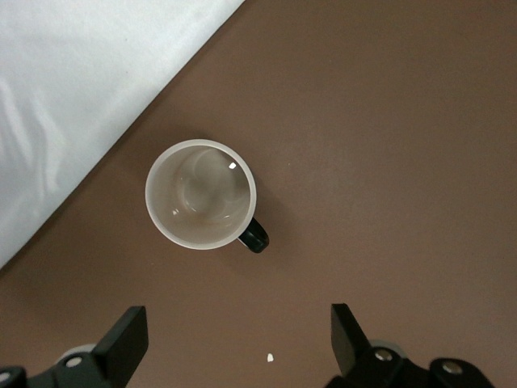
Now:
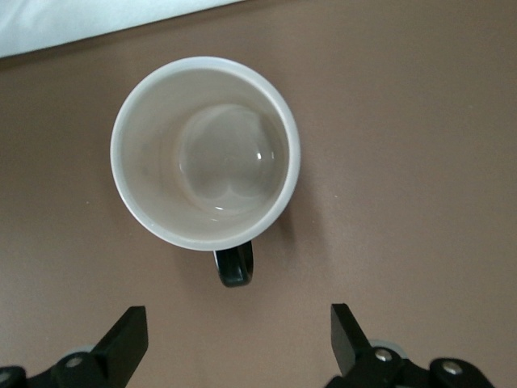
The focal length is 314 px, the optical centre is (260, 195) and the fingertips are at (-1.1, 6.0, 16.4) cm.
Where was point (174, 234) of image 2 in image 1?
[212, 243]
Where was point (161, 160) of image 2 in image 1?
[178, 211]
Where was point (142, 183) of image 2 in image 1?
[179, 229]
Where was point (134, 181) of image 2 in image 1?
[174, 230]
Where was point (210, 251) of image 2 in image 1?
[235, 239]
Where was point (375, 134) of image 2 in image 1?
[286, 113]
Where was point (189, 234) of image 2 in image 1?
[219, 238]
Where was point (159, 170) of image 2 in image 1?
[181, 217]
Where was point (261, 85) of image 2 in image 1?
[200, 143]
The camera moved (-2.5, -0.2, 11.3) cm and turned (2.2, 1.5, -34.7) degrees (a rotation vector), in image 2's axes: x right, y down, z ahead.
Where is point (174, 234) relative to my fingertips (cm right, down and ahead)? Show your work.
Same point in image 1: (212, 243)
Lens distortion: small
Without the rotation = (212, 243) rotated by (-2.2, -1.5, 34.7) degrees = (181, 216)
Disparity in y = 216 - 234 = -18 px
Pixels from centre = 216 - 195 = 21 px
Depth = (focal length · move down - pixels from centre · move ahead) / disparity = (314 · (-0.2) - 21 · 11.3) / (-18) = (-62.8 - 237.3) / (-18) = -300.1 / (-18) = 16.7 cm
Right of the camera = (x - centre x) · depth / focal length = (174 - 260) · 16.7 / 314 = -4.6 cm
Down from the camera = (y - centre y) · depth / focal length = (234 - 195) · 16.7 / 314 = 2.1 cm
Offset = (right, down, depth) - fingertips = (-4.6, 2.1, 16.7) - (-1.1, 6.0, 16.4) = (-3.5, -3.9, 0.3) cm
Is that point where the fingertips would close? no
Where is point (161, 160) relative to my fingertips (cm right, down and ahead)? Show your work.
Same point in image 1: (178, 211)
Lens distortion: small, but the shift is too small to rely on once the turn is undone
Depth by eye ≈ 22.2 cm
Right of the camera = (x - centre x) · depth / focal length = (161 - 260) · 22.2 / 314 = -7.0 cm
Down from the camera = (y - centre y) · depth / focal length = (160 - 195) · 22.2 / 314 = -2.5 cm
Offset = (right, down, depth) - fingertips = (-7.0, -2.5, 22.2) - (-1.1, 6.0, 16.4) = (-5.9, -8.5, 5.8) cm
Is that point where the fingertips would close? no
